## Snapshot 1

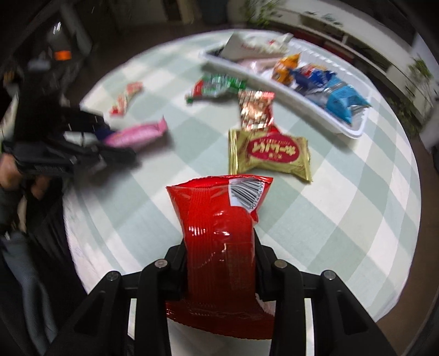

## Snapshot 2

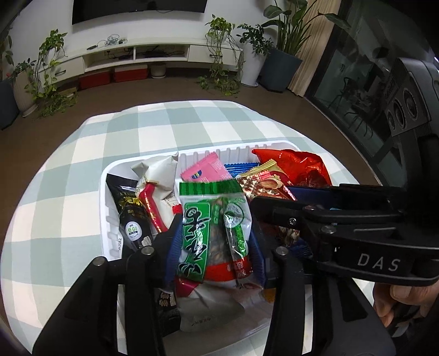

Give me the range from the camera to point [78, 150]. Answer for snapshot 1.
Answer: About 13.1 cm.
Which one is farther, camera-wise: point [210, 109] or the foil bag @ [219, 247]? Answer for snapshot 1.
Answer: Point [210, 109].
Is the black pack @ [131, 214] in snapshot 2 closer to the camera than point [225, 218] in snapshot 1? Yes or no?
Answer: No.
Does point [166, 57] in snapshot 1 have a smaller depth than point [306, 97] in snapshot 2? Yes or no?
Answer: Yes.
